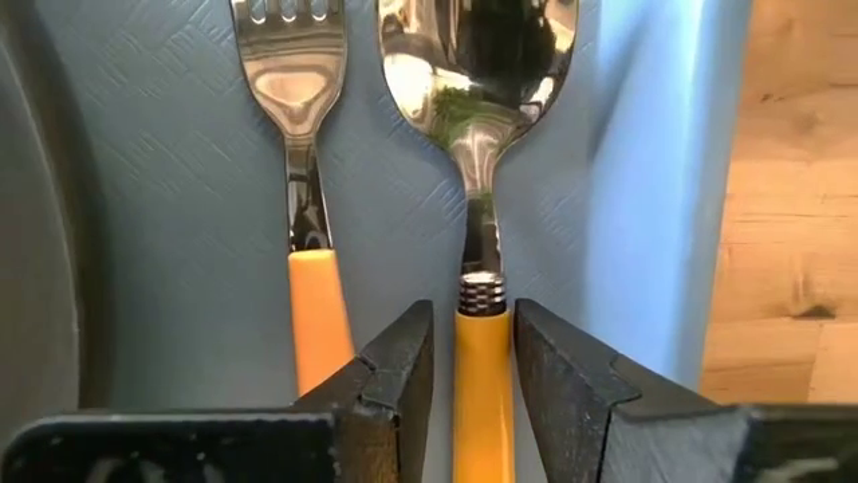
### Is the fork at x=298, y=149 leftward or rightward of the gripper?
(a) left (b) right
a

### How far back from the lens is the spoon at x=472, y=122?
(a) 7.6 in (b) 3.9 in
b

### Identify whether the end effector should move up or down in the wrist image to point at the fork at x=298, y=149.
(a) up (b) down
a

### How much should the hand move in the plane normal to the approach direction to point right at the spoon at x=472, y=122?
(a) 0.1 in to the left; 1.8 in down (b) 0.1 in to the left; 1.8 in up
b

